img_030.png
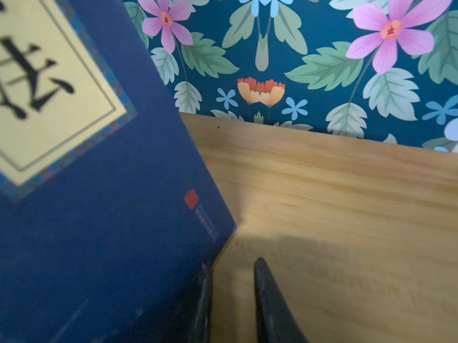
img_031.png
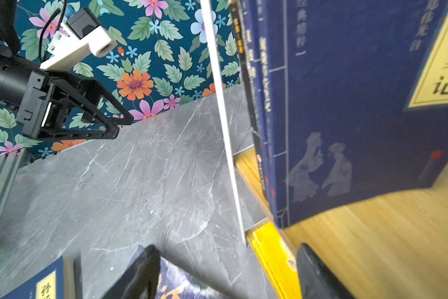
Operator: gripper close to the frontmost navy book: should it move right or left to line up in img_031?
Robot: Right
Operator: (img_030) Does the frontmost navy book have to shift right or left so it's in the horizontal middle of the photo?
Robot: Right
